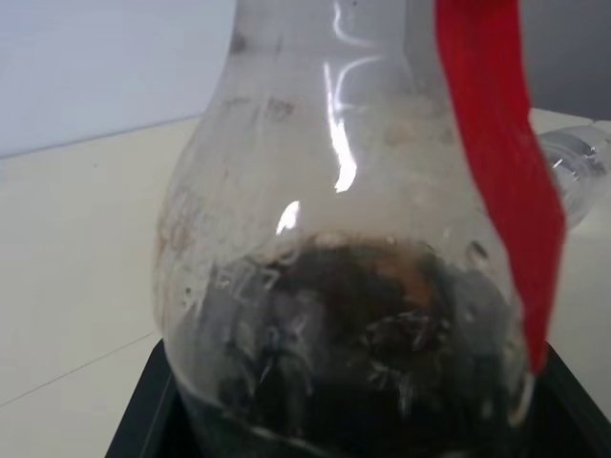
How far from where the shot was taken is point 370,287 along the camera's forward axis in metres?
0.127

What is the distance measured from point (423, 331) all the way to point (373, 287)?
0.099 ft

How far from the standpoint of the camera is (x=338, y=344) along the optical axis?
0.131 metres

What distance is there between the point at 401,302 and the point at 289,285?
36 mm

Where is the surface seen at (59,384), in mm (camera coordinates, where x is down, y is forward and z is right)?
(90, 219, -145)

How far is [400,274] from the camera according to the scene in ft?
0.474

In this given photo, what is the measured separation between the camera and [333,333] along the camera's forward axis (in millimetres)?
122

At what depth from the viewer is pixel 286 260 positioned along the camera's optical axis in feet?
0.519

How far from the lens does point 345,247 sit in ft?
0.595

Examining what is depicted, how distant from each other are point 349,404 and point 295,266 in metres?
0.054

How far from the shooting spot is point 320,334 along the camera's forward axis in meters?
0.112

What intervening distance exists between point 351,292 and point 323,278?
0.016 meters

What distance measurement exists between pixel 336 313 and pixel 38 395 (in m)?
0.208

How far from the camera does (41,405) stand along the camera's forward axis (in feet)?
0.686

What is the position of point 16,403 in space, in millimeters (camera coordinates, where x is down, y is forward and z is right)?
(97, 210, -164)

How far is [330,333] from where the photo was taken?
12.3 cm

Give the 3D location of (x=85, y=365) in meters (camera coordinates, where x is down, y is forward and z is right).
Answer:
(0.083, 0.229, -0.136)
